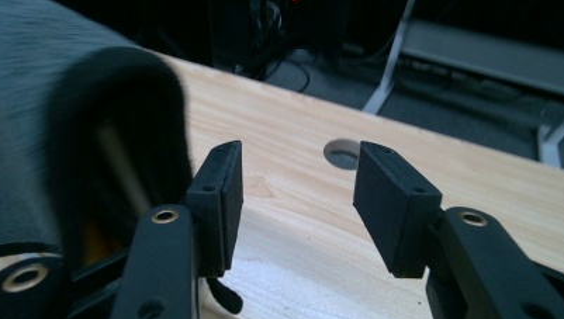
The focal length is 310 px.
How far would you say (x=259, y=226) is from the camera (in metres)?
0.261

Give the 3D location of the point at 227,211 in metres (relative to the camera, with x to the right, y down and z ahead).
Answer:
(-0.014, 0.013, 0.076)

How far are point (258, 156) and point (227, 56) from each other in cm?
139.7

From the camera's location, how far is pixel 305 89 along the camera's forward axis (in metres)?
1.611

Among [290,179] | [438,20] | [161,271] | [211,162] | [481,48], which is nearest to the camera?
[161,271]

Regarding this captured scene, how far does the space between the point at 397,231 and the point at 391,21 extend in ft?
6.184

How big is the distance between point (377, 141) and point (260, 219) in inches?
6.61

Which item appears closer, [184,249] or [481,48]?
[184,249]

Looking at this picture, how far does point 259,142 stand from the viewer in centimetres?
34.0

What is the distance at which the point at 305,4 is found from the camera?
177.4 cm

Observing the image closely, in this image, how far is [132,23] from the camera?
4.392 feet

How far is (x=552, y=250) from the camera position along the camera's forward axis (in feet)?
0.834

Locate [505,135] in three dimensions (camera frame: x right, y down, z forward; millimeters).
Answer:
(1006, -108, 1387)

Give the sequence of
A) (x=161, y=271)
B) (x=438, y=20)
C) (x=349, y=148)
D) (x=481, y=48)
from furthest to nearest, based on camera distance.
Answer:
(x=438, y=20) → (x=481, y=48) → (x=349, y=148) → (x=161, y=271)

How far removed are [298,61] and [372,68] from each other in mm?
434

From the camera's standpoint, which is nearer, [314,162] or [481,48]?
[314,162]

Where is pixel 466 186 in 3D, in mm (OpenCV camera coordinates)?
(181, 26, 303)

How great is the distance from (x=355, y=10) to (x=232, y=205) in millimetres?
1944

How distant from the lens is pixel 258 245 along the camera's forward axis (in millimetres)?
248

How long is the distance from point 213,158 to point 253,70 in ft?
5.373

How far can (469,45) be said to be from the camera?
129.2cm

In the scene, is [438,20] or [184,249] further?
[438,20]

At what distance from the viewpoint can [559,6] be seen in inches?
52.46
